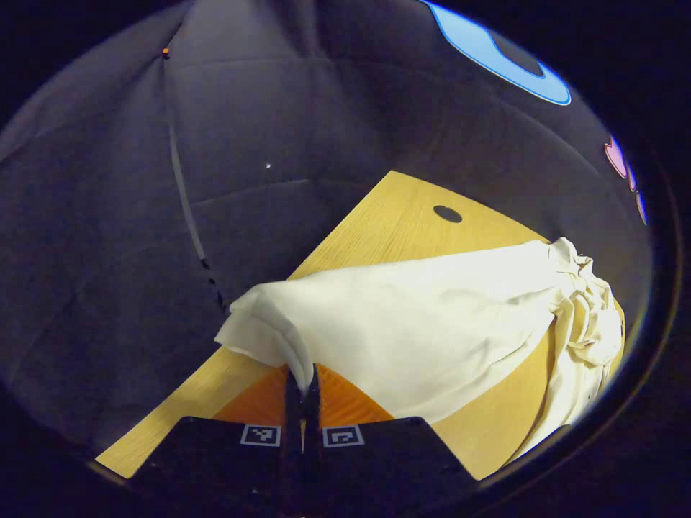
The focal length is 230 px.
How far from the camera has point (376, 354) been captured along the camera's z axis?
16.9cm

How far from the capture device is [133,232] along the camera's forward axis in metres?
0.299

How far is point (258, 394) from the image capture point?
90 mm

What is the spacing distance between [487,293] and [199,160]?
528mm

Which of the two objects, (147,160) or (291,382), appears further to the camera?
(147,160)

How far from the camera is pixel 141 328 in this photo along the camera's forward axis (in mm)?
363

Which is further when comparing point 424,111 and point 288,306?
point 424,111

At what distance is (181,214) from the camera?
0.371 meters

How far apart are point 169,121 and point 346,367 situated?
49.1 cm

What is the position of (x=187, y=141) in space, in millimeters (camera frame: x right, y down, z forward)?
(-277, -255, 298)

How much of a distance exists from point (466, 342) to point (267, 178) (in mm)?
493

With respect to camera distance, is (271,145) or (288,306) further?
(271,145)

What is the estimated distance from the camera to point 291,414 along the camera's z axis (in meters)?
0.076

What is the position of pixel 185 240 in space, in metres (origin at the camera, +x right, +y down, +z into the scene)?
(-0.340, -0.048, 0.406)

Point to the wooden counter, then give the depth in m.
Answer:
(391, 216), 0.347 m

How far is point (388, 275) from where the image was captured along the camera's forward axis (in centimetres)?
22.3

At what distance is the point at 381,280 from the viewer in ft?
0.713

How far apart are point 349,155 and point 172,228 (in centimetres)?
41.7
